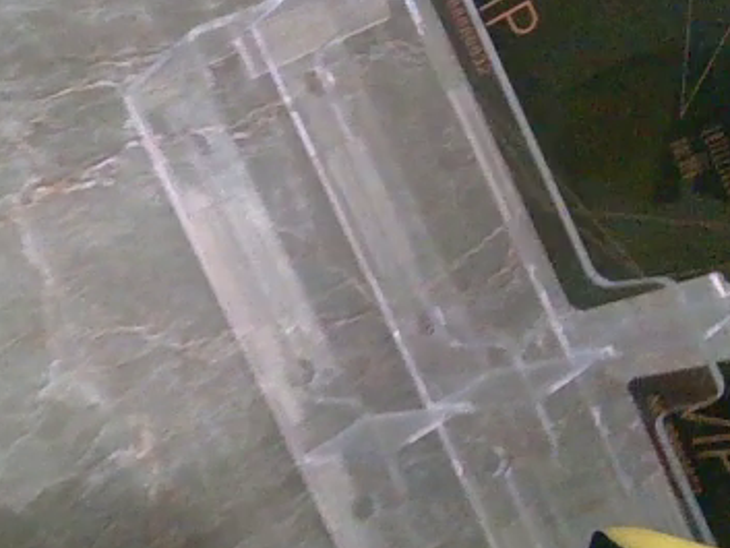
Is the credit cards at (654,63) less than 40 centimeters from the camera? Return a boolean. True
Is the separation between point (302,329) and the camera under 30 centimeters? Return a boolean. True
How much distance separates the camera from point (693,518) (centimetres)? Maybe 19.2 centimeters.
